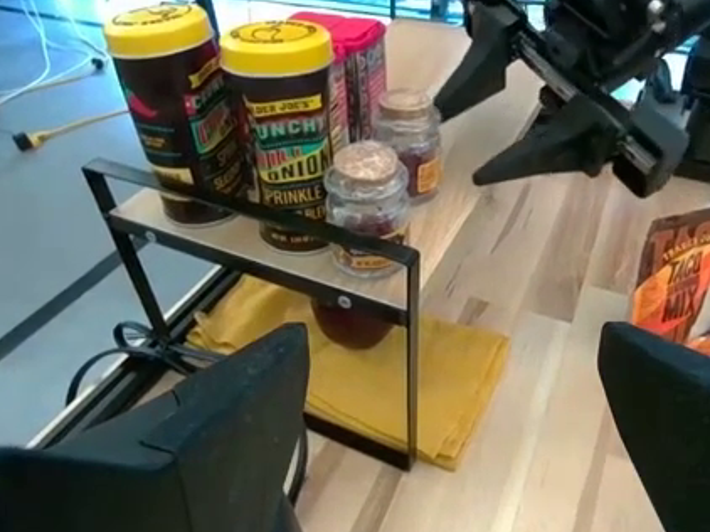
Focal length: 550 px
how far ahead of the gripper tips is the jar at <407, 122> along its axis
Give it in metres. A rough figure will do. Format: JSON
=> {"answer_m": 0.21}
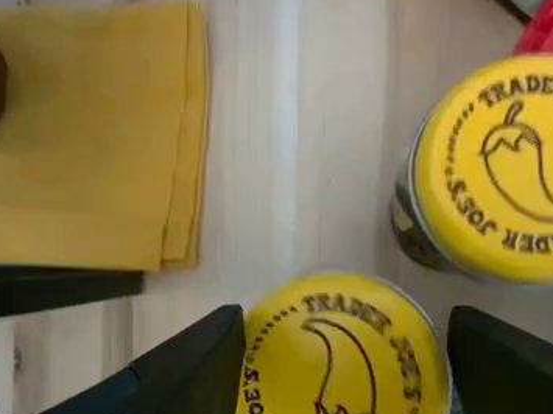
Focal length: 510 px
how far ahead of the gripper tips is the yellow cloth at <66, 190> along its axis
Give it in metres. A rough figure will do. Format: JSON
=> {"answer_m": 0.12}
